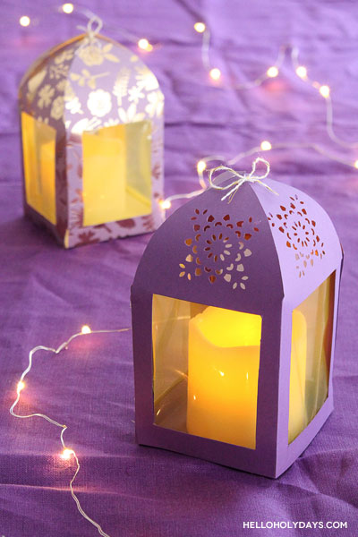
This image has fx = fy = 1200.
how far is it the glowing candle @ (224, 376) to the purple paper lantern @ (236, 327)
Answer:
Approx. 1.4 in
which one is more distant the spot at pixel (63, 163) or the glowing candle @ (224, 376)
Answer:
The spot at pixel (63, 163)
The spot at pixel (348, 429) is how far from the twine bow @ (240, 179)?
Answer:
Approx. 8.4 in
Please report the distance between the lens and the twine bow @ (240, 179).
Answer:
Approx. 33.1 in
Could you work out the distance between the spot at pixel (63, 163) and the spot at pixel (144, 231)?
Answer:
Approx. 5.2 in
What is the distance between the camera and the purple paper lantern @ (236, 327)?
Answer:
Approx. 33.6 in
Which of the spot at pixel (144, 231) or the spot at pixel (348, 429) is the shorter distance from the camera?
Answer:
The spot at pixel (348, 429)
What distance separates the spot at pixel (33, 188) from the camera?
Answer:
Approx. 50.0 in
